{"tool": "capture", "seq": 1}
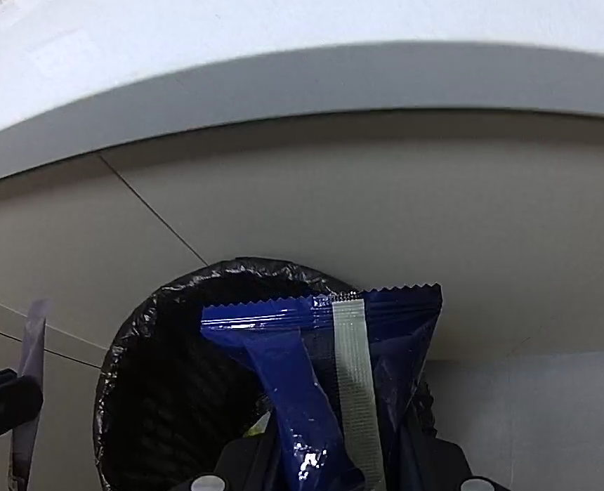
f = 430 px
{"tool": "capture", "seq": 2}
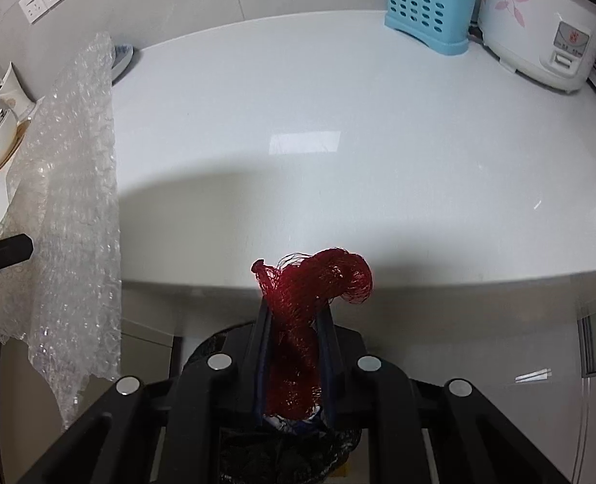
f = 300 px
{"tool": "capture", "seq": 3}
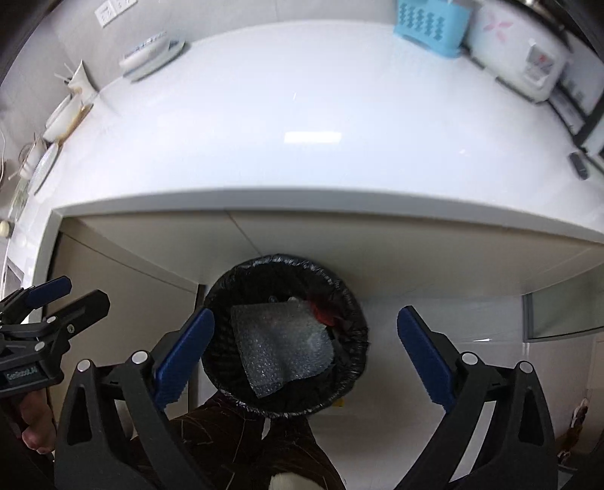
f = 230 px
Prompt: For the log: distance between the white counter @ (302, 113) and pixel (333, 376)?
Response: 39.9 cm

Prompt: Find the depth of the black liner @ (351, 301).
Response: 35.5 cm

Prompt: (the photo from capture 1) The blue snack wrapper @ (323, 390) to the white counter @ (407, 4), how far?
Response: 14.9 cm

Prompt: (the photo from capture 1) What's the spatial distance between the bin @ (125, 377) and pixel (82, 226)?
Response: 13.5 cm

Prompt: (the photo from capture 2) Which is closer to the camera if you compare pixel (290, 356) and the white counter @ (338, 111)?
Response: pixel (290, 356)

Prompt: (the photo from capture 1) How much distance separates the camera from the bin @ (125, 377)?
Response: 34.6 cm

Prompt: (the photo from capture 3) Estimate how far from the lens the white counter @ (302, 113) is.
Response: 22.2 cm

